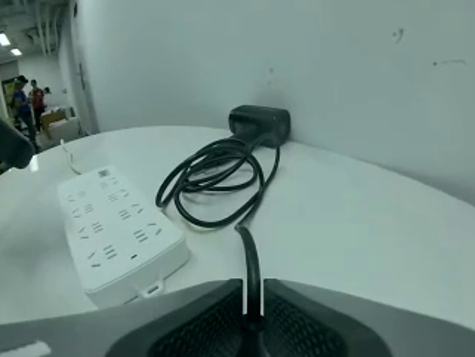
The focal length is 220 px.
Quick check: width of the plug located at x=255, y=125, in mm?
Approximately 73 mm.
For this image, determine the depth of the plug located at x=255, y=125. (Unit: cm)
Approximately 42.1 cm.
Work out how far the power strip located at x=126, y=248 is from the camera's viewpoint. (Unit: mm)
Approximately 167 mm.
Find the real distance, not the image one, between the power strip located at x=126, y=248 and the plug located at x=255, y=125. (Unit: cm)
Approximately 31.6 cm.
